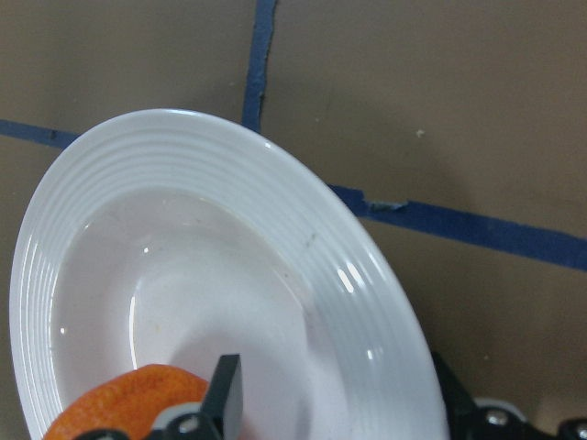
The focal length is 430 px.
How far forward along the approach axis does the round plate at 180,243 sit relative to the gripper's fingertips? 0.029 meters
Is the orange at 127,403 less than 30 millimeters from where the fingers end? No
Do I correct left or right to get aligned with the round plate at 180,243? Left
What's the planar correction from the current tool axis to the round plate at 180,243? Left 0.062 meters and up 0.045 meters
